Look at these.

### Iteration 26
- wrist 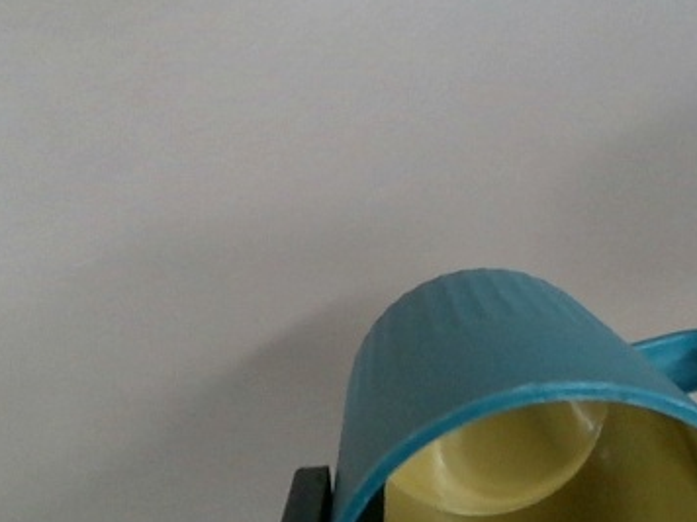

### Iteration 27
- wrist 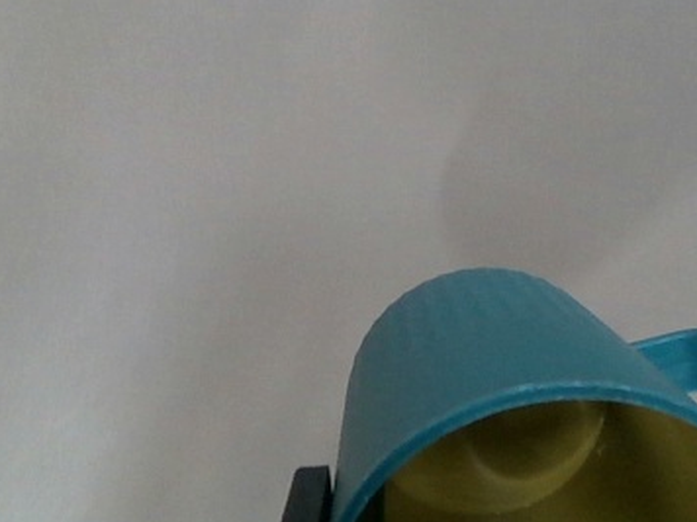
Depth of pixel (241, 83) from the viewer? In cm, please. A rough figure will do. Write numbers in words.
twenty-eight centimetres
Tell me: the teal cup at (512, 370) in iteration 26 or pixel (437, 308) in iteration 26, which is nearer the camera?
the teal cup at (512, 370) in iteration 26
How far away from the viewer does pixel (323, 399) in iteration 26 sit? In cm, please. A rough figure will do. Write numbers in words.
thirty-seven centimetres
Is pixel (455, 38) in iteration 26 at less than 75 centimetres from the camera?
yep
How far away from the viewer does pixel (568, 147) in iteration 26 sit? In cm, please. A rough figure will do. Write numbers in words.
thirty-four centimetres
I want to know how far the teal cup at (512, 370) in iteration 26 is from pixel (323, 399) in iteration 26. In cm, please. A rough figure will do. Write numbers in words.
twenty-five centimetres
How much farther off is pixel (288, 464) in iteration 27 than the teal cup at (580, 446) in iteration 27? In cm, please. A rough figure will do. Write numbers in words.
twelve centimetres
